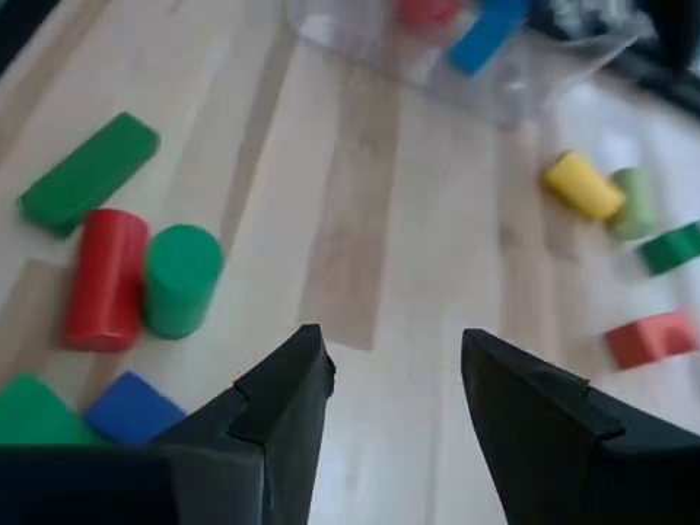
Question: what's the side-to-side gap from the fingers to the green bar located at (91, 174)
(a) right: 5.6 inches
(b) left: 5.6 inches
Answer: b

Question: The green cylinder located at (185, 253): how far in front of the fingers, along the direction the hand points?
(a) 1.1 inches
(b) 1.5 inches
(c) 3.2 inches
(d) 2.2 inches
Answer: c

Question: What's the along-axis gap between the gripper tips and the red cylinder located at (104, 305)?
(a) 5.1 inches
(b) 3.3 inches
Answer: b

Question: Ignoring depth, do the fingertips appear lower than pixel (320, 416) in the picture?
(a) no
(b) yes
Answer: a

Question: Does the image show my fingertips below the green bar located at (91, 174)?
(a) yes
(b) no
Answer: a

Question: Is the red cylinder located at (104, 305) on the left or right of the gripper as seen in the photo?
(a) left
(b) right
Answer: a

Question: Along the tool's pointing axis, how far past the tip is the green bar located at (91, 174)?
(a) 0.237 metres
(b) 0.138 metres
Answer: b

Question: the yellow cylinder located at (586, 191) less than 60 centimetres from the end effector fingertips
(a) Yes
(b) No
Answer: a

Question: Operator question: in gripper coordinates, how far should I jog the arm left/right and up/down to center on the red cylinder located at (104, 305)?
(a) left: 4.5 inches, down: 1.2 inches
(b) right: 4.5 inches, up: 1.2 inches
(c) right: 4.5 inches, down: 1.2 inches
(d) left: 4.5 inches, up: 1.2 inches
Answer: a

